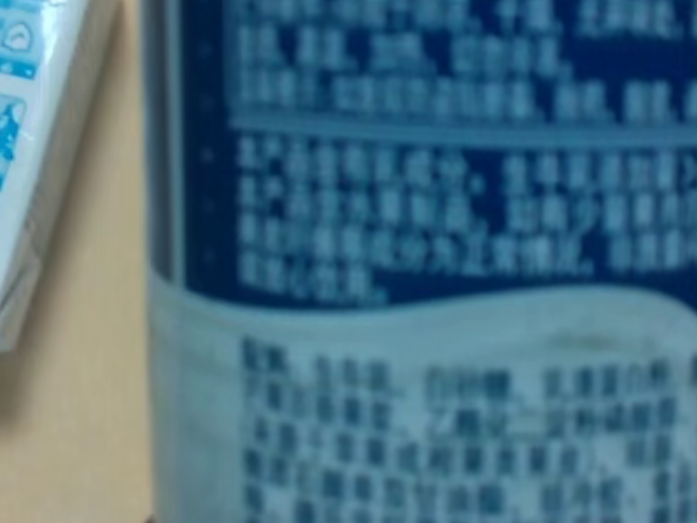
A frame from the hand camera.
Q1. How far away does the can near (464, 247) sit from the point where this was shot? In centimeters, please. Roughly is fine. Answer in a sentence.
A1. The camera sees the can near (464, 247) at a depth of 7 cm.

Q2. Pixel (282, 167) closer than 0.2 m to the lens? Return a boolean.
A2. True

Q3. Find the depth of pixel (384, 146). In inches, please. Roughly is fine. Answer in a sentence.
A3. Pixel (384, 146) appears at a camera distance of 3 in.

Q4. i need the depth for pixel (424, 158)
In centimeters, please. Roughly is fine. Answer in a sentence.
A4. Pixel (424, 158) appears at a camera distance of 7 cm.

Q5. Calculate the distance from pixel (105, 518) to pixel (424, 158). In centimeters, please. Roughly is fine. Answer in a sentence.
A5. The actual distance between pixel (105, 518) and pixel (424, 158) is close to 23 cm.

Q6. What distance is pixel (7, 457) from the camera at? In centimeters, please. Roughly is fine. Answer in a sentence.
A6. Pixel (7, 457) lies at roughly 27 cm from the camera.

